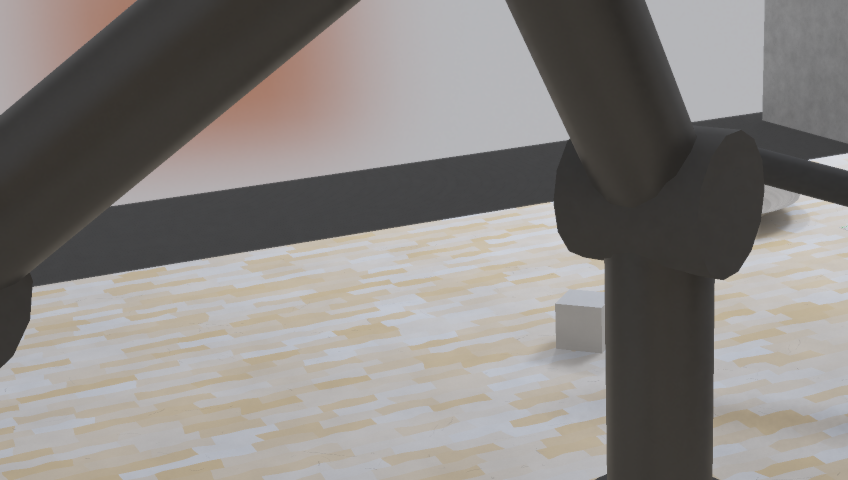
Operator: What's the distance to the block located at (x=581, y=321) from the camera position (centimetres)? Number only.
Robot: 91
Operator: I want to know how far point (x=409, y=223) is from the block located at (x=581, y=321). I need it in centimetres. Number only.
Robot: 385
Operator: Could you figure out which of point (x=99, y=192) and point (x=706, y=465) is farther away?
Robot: point (x=706, y=465)
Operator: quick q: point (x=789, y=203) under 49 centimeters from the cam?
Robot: no
